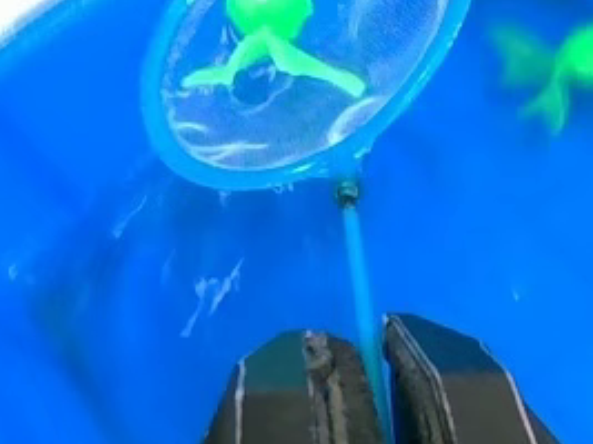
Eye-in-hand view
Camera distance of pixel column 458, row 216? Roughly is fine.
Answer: about 0.21 m
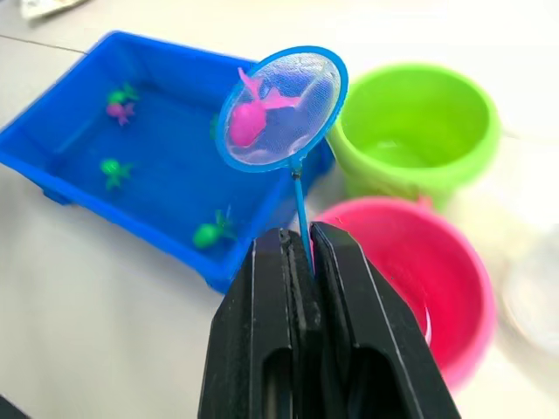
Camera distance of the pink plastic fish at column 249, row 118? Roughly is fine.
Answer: about 0.17 m
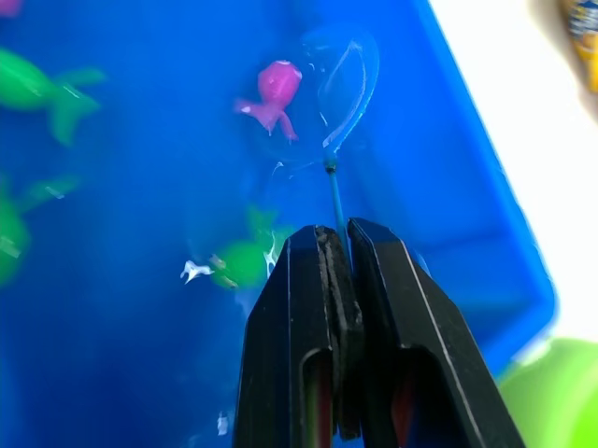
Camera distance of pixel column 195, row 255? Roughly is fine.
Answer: about 0.14 m
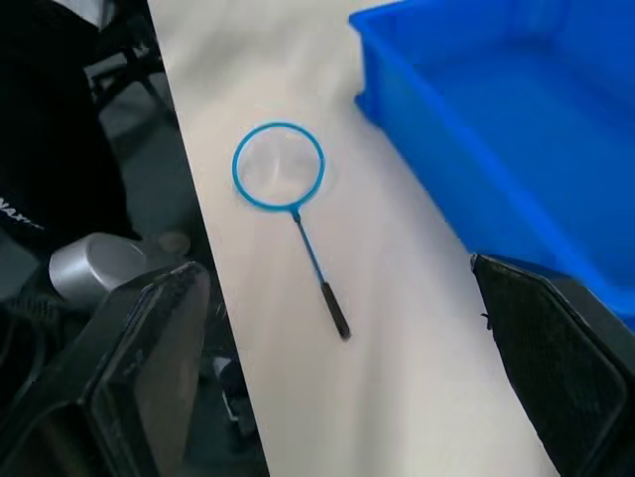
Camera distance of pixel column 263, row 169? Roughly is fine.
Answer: about 0.31 m
